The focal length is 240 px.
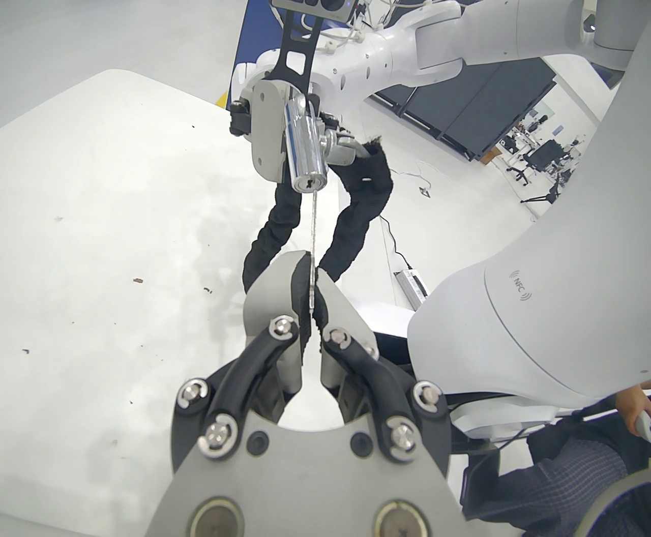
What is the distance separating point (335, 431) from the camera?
0.208 ft

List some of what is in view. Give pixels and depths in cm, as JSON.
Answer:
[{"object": "keyhole", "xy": [308, 183], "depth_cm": 12.2}]

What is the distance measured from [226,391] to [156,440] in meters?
0.23

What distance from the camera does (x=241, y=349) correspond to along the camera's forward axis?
0.30 metres

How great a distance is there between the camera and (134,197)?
1.172 feet

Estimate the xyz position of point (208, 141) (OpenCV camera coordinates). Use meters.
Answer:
(-0.217, -0.278, 0.505)

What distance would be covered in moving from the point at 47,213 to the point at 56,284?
0.365 feet

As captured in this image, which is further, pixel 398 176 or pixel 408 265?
pixel 398 176

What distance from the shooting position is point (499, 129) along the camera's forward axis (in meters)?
3.54

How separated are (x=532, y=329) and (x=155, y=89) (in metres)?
0.83

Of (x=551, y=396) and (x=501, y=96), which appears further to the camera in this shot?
(x=501, y=96)

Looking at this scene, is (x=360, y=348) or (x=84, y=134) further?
(x=84, y=134)

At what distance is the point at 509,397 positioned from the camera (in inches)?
12.14

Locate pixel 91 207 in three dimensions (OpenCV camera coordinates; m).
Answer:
(-0.304, -0.090, 0.319)

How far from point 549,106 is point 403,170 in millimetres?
4124

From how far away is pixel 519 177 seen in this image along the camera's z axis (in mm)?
4653

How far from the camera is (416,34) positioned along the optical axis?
34.2 centimetres

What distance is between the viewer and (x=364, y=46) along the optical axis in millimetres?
320
